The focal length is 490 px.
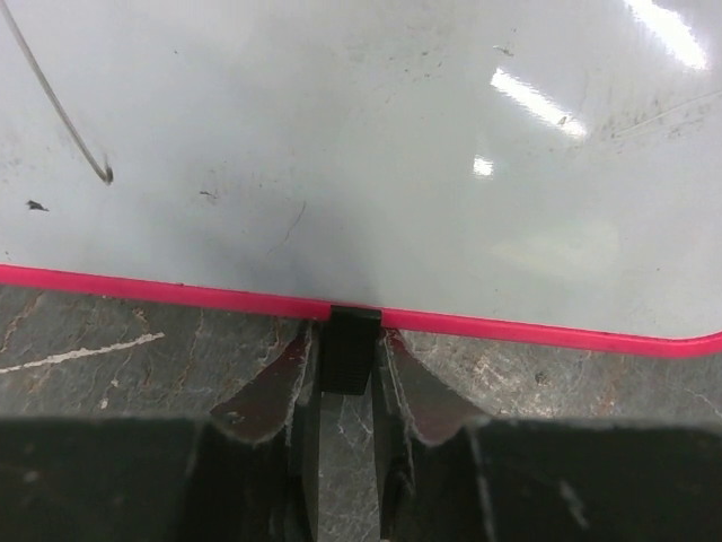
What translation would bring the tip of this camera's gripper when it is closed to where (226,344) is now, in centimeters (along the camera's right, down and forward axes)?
(-3.9, 0.6, 0.4)

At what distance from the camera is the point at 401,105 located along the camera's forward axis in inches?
3.98

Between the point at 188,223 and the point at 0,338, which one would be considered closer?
the point at 188,223

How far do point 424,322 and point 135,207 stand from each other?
7.6 centimetres

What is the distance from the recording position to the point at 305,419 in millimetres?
78

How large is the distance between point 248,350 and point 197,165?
0.067 m

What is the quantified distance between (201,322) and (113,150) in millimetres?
64

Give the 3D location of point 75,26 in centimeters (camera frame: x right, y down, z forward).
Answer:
(-5.7, -4.8, 9.5)

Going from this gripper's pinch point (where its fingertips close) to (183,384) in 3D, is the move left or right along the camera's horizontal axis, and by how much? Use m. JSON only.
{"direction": "left", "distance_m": 0.052}

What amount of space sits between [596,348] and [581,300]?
0.016 meters

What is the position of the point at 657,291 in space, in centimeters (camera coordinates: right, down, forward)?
(7.3, 0.5, 12.1)

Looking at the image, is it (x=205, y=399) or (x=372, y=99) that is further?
(x=205, y=399)

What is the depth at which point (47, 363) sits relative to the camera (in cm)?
15.2

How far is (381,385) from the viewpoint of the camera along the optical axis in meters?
0.096

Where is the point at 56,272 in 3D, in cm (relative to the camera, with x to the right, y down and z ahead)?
(-7.7, 0.0, 12.2)

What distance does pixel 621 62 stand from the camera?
0.096 m

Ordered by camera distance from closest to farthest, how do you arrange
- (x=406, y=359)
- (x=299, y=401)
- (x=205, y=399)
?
1. (x=299, y=401)
2. (x=406, y=359)
3. (x=205, y=399)

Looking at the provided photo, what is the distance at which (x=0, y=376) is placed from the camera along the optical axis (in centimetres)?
15.1

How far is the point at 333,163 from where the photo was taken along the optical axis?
10.7 centimetres

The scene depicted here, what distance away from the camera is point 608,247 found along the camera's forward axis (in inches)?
4.54

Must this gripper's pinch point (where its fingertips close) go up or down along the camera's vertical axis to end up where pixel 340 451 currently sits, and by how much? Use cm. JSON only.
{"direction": "down", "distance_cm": 3.9}

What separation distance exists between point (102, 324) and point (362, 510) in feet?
0.330

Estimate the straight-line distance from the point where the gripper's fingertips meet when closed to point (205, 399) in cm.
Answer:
5.1

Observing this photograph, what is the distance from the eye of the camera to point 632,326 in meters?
0.126

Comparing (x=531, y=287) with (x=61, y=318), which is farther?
(x=61, y=318)

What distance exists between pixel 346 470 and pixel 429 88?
0.113 metres

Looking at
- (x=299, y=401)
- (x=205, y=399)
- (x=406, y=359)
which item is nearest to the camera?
(x=299, y=401)
